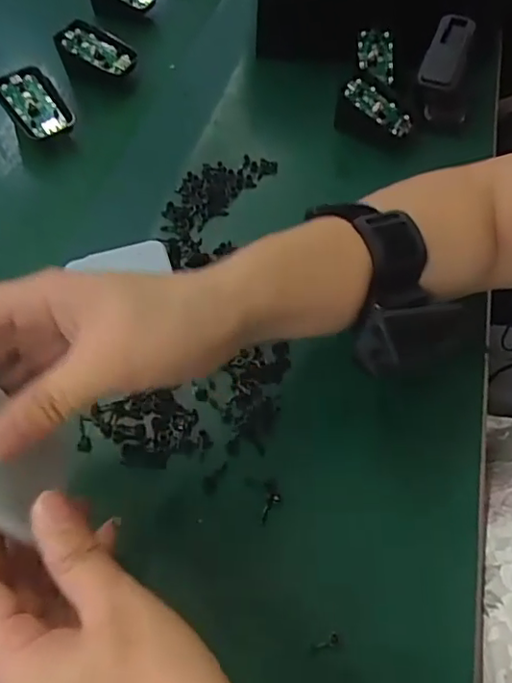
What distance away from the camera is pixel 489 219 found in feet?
1.064

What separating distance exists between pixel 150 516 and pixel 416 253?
197mm

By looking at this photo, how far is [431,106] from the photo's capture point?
487 mm

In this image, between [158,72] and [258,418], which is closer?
[258,418]

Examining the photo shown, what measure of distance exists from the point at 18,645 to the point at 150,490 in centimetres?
12.4

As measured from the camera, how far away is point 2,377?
0.265 m

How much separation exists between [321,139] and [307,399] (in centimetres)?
26.1

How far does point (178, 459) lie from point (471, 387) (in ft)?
0.595

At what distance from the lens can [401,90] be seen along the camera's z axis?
1.599ft

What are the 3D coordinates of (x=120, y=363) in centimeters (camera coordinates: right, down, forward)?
(-5.4, 0.8, 23.4)

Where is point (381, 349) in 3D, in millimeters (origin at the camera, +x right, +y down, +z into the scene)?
(62, 4, 292)

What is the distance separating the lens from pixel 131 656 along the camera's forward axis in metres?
0.197

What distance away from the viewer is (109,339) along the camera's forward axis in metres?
0.231

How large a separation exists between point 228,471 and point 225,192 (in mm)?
222

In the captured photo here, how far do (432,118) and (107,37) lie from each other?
29.7 cm

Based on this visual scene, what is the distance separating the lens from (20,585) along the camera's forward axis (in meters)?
0.245

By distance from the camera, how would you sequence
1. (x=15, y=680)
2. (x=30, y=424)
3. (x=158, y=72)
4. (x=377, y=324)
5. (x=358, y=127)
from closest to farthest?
(x=15, y=680)
(x=30, y=424)
(x=377, y=324)
(x=358, y=127)
(x=158, y=72)

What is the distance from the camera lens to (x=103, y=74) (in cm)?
51.6

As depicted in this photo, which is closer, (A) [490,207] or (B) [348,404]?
(A) [490,207]

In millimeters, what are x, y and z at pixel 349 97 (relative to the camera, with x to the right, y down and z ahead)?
(77, -201, 476)

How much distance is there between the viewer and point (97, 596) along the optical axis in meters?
0.212

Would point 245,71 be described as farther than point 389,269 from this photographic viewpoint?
Yes

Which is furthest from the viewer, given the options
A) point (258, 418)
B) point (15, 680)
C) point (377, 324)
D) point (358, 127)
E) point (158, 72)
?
point (158, 72)
